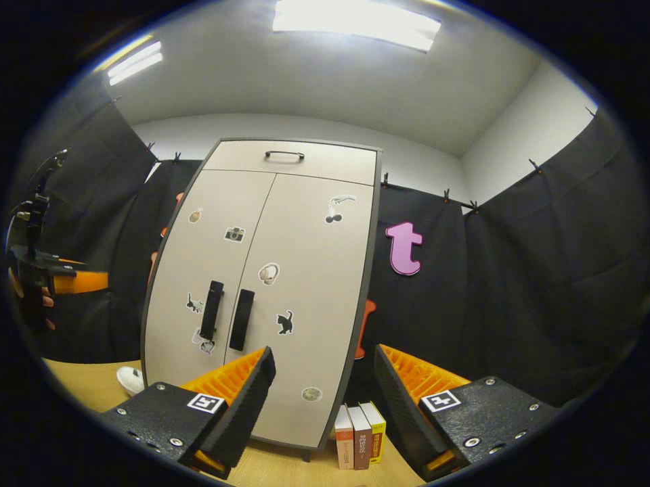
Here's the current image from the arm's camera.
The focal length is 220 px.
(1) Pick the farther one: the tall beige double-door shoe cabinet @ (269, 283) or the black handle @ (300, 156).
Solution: the black handle
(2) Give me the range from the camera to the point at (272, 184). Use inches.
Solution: 20.6 in
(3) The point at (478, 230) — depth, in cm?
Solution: 97.2 cm
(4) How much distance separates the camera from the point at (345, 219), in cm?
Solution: 49.1 cm
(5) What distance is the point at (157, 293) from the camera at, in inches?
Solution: 16.4 in
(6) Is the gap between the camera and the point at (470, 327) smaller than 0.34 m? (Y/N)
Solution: N
